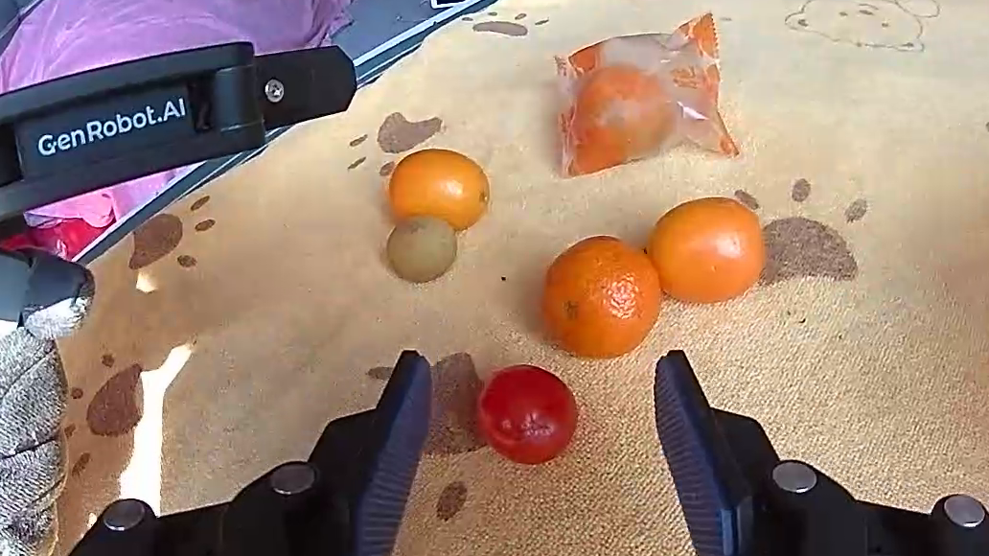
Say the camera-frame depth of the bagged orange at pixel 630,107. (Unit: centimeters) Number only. 26.1
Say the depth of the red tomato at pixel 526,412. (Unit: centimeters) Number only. 16.2
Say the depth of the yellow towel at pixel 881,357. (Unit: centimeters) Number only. 17.0
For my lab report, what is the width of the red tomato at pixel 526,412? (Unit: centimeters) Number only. 3.1
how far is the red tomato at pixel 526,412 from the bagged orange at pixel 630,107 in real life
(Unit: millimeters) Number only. 151
